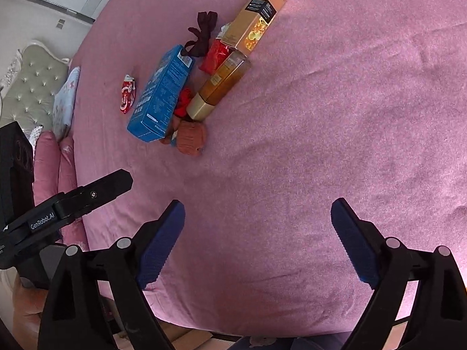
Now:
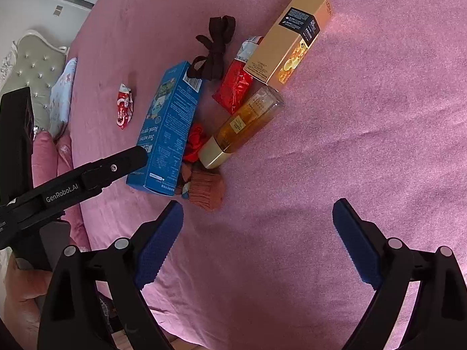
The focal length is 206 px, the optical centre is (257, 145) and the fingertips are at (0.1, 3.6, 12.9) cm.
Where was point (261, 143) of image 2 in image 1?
[234, 94]
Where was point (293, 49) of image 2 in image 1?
[254, 23]
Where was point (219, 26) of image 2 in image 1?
[205, 18]
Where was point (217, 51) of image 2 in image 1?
[204, 36]
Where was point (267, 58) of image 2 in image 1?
[236, 31]
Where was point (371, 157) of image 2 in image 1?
[319, 89]
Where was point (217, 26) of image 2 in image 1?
[203, 17]
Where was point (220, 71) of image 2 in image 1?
[205, 49]
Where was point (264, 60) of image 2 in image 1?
[234, 33]
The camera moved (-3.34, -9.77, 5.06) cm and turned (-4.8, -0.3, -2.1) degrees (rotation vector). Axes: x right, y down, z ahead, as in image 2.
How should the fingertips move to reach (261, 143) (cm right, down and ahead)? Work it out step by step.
Match in image 1: (234, 94)
Lens distortion: small
Without the rotation = (234, 94) rotated by (4.8, 0.3, 2.1) degrees = (237, 74)
Parallax in y = 74 - 143 = -69 px
Pixels from centre = 74 - 145 = -71 px
Depth = (focal length × move down - pixels from centre × move ahead) / parallax = (206 × (-9.77) - (-71) × 5.06) / (-69) = (-2012.62 - (-359.26)) / (-69) = -1653.36 / (-69) = 24.0 cm
Right of the camera = (x - centre x) × depth / focal length = (261 - 257) × 24.0 / 206 = 0.5 cm
Down from the camera = (y - centre y) × depth / focal length = (143 - 145) × 24.0 / 206 = -0.2 cm
From the fingertips = (right, down, depth) - fingertips = (0.5, -0.2, 24.0) - (0.1, 3.6, 12.9) = (0.4, -3.8, 11.1) cm
Between the fingers? no
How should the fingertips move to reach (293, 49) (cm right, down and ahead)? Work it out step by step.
Match in image 1: (254, 23)
Lens distortion: too large to triangulate
Depth by eye ≈ 19.4 cm
Right of the camera ≈ 3.7 cm
Down from the camera ≈ -10.0 cm
From the fingertips = (right, down, depth) - fingertips = (3.7, -10.0, 19.4) - (0.1, 3.6, 12.9) = (3.6, -13.6, 6.5) cm
Between the fingers? no
